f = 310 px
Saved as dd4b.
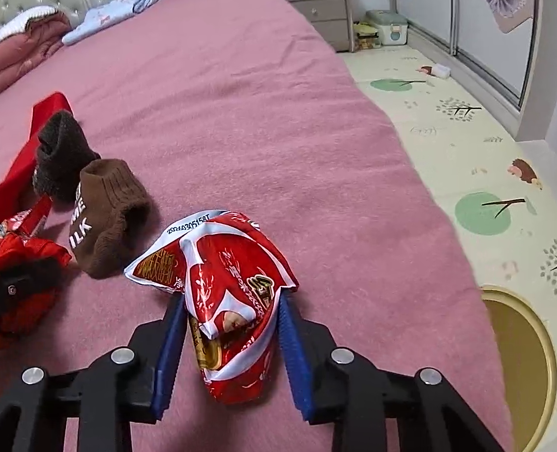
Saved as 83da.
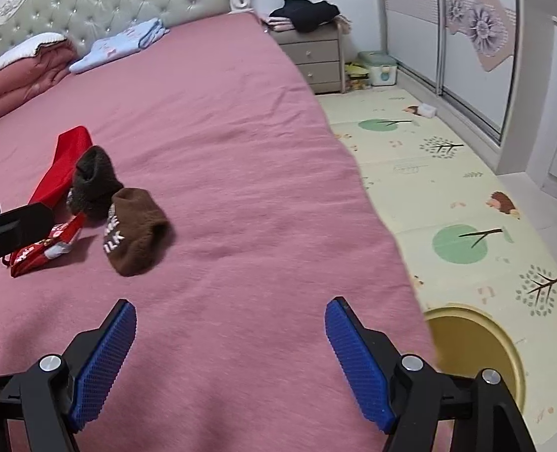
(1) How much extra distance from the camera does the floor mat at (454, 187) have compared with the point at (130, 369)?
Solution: 85 cm
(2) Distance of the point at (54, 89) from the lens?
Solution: 102 cm
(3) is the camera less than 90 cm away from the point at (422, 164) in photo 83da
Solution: no
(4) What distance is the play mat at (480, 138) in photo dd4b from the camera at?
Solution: 94 cm
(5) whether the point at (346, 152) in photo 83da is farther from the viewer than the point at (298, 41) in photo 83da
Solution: no
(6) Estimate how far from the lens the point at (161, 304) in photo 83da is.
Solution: 20 cm
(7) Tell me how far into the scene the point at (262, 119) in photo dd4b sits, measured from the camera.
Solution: 24 cm
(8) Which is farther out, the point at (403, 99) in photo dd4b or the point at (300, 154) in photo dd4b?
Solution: the point at (403, 99) in photo dd4b
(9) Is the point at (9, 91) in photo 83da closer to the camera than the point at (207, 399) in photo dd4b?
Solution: no
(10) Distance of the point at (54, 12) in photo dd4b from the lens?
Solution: 101 cm
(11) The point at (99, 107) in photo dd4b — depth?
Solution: 33 cm
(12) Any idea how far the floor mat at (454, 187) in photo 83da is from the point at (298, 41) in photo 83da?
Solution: 108 cm
